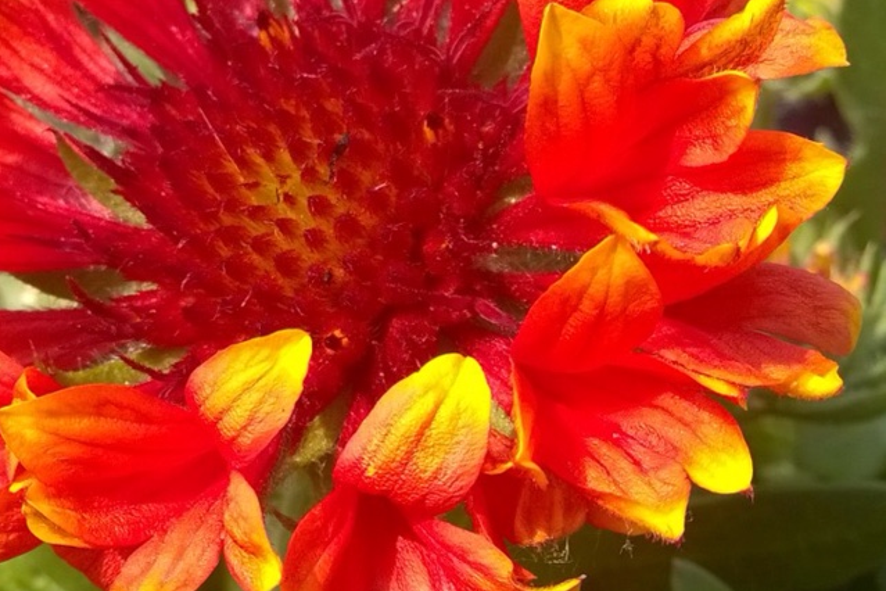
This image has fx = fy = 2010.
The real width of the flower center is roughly 0.02 m.
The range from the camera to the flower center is 0.14 m.
